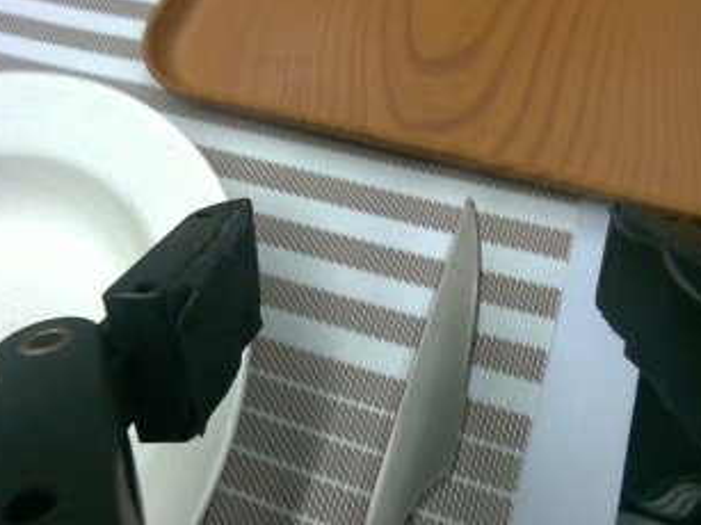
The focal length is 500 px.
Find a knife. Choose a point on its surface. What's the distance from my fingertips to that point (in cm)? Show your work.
Where the fingertips would meet: pixel (440, 279), depth: about 11.2 cm
Knife: pixel (425, 430), depth: about 16.0 cm
Ahead = object depth - fingertip depth = 16.0 - 11.2 = 4.8 cm
Right of the fingertips: about 0.0 cm
Down from the fingertips: about 5.2 cm
Straight-line distance = sqrt(ahead^2 + right^2 + down^2) = sqrt(4.8^2 + 0.0^2 + 5.2^2) = 7.1 cm
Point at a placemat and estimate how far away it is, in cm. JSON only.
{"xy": [357, 204], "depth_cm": 19.2}
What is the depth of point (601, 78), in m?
0.199
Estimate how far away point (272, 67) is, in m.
0.214
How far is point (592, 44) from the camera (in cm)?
20.5
